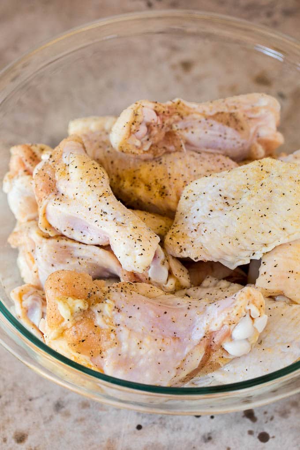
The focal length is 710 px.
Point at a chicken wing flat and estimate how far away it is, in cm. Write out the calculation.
Position in the image: (148, 328)
Edge pixels: (45, 320), (257, 335)
Span in pixels = √((257 - 45)² + (335 - 320)²) = 213 px
Actual span ≈ 9.3 cm
Distance from the camera = focal length × actual span / span in pixels = 710 × 9.3 / 213 = 31.0 cm
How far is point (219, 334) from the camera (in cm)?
31.3
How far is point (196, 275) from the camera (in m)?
0.37
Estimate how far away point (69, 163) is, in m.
0.35
